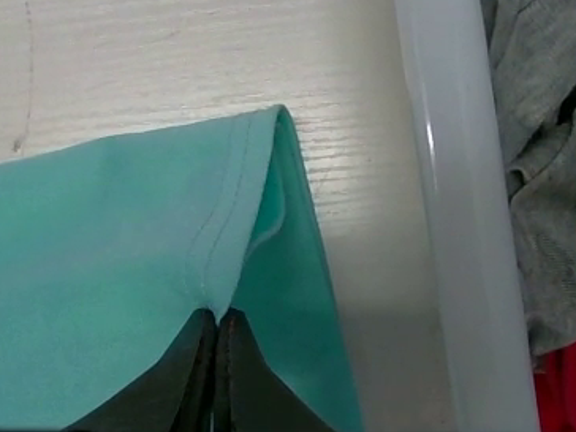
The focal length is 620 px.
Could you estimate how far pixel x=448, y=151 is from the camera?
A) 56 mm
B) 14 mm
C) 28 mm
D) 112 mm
D)

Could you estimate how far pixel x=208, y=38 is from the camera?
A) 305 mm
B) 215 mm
B)

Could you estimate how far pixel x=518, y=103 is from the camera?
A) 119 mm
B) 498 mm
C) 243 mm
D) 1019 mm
A)

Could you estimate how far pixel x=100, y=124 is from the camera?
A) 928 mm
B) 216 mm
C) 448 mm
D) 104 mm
B)

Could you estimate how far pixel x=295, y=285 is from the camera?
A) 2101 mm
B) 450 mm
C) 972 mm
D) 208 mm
D)

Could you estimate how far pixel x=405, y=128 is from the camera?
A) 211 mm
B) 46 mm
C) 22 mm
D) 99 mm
A)

